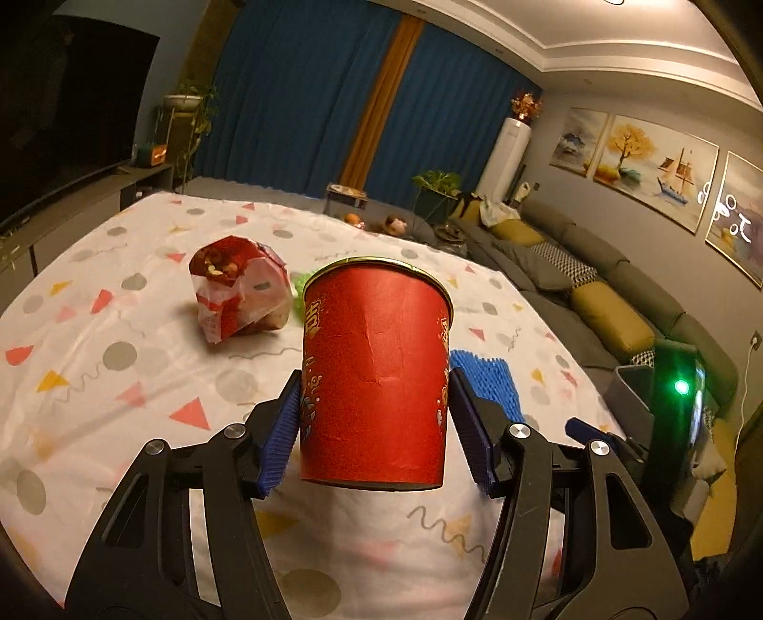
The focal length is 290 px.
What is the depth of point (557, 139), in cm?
240.2
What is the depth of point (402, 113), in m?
2.632
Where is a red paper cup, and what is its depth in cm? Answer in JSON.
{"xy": [374, 377], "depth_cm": 9.2}
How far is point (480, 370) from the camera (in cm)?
28.1
